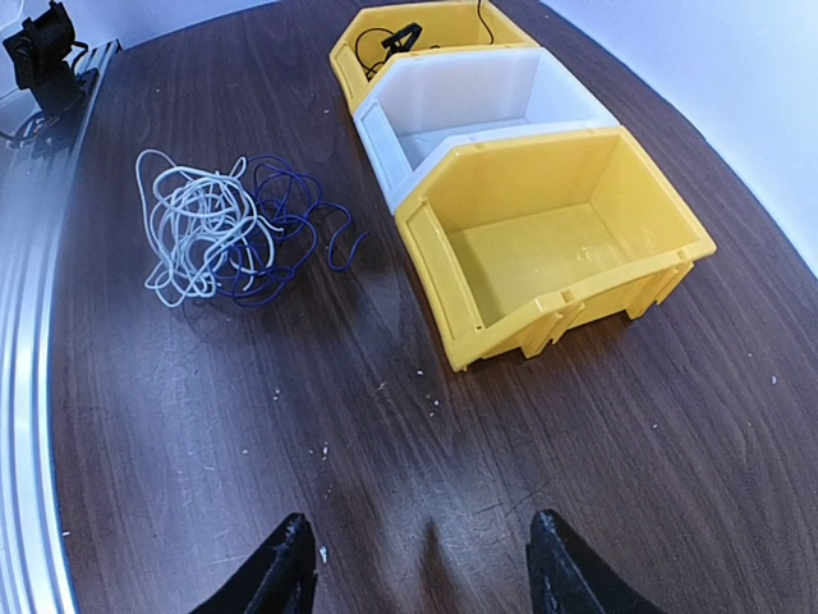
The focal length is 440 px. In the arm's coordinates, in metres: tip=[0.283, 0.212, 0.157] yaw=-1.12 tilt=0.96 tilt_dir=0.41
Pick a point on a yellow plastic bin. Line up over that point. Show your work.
Yellow plastic bin: at (543, 236)
Going straight down, the gripper lands at: (407, 541)
Offset right in the picture ~ 0.106 m
Offset up in the picture ~ 0.211 m
Picture right, in the arm's axes = (cos(yaw), sin(yaw)) = (cos(-1.12), sin(-1.12)) = (0.436, -0.900)
Picture up, in the arm's axes = (-sin(yaw), cos(yaw)) = (0.900, 0.436)
Move = offset right * picture right + offset up * picture up = 0.106 * (0.436, -0.900) + 0.211 * (0.900, 0.436) = (0.236, -0.003) m
Goal = tip + move = (0.283, 0.212) + (0.236, -0.003) = (0.519, 0.209) m
Length of the move = sqrt(0.236**2 + (-0.003)**2) = 0.236 m
Lined up before moving (within 0.02 m)? 0.236 >= 0.02, so no
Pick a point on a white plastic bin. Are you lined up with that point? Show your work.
White plastic bin: at (436, 102)
Going straight down, the gripper lands at: (407, 541)
Offset right in the picture ~ 0.025 m
Offset up in the picture ~ 0.334 m
Picture right, in the arm's axes = (cos(yaw), sin(yaw)) = (cos(-1.12), sin(-1.12)) = (0.436, -0.900)
Picture up, in the arm's axes = (-sin(yaw), cos(yaw)) = (0.900, 0.436)
Move = offset right * picture right + offset up * picture up = 0.025 * (0.436, -0.900) + 0.334 * (0.900, 0.436) = (0.312, 0.123) m
Goal = tip + move = (0.283, 0.212) + (0.312, 0.123) = (0.595, 0.335) m
Length of the move = sqrt(0.312**2 + 0.123**2) = 0.335 m
Lined up (within 0.02 m)? 0.335 >= 0.02, so no
